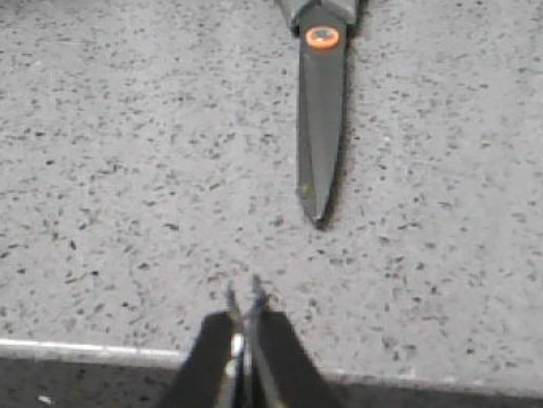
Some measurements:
How far is it from the scissors seen at (317, 0) over to point (442, 133)? I need it in meters.
0.076 m
What's the camera-distance offset of the scissors seen at (317, 0) beyond point (388, 317)? I need it in meters.
0.095 m
I want to know how far point (515, 288) is from the camera. I need it in meters.
0.181 m
How far from the camera would you say point (442, 133) is? I need it in meters.
0.226 m
Which one is farther, camera-wise: point (138, 362) or point (412, 76)?
point (412, 76)
Report the depth value at point (105, 117). I need it in meters.
0.233 m
does point (333, 372) exceed 0.1 m in distance from the camera
yes
I'd like to know the distance between point (105, 117) and point (388, 317). I need it in meters.
0.108 m
